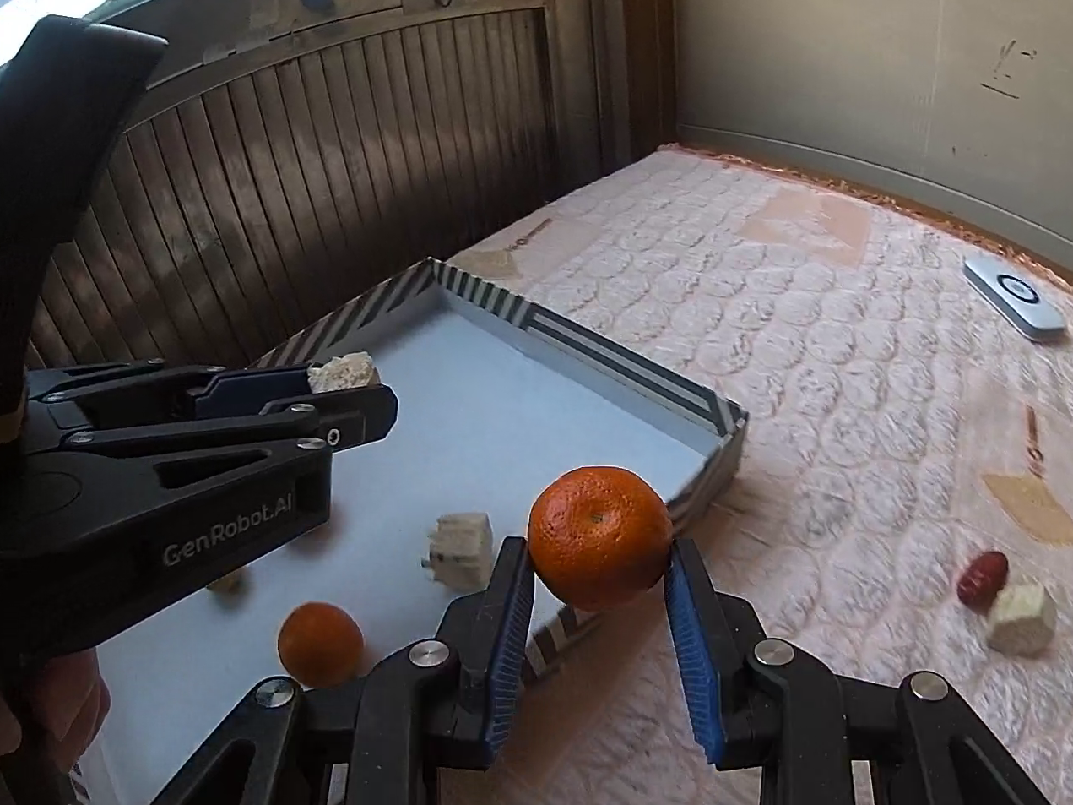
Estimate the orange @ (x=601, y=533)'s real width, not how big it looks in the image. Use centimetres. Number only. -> 3.2
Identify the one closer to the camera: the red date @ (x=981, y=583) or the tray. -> red date
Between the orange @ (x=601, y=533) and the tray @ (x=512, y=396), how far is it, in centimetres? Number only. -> 16.5
